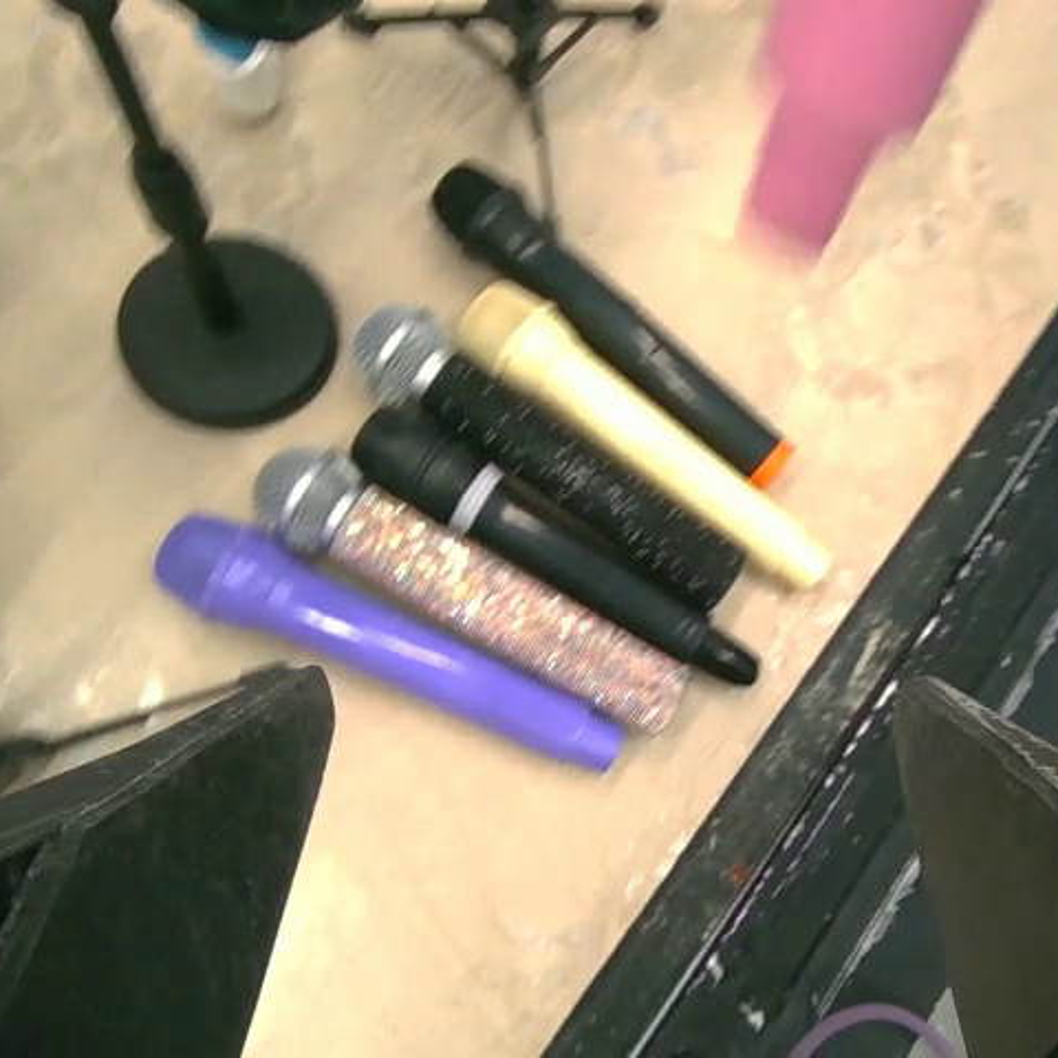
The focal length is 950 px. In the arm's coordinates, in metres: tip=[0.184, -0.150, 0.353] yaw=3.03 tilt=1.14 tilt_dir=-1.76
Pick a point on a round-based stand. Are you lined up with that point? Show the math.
Round-based stand: at (230, 340)
Going straight down, the gripper lands at: (520, 780)
Offset right in the image ≈ -0.160 m
Offset up in the image ≈ 0.216 m
Image right, in the arm's axes = (cos(yaw), sin(yaw)) = (cos(3.03), sin(3.03)) = (-0.994, 0.111)
Image up, in the arm's axes = (-sin(yaw), cos(yaw)) = (-0.111, -0.994)
Move = offset right · image right + offset up · image up = -0.160 · (-0.994, 0.111) + 0.216 · (-0.111, -0.994) = (0.135, -0.232) m
Goal = tip + move = (0.184, -0.150) + (0.135, -0.232) = (0.319, -0.382) m
Distance to move = √(0.135² + (-0.232)²) = 0.268 m
Lined up (within 0.02 m)? 0.268 ≥ 0.02, so no
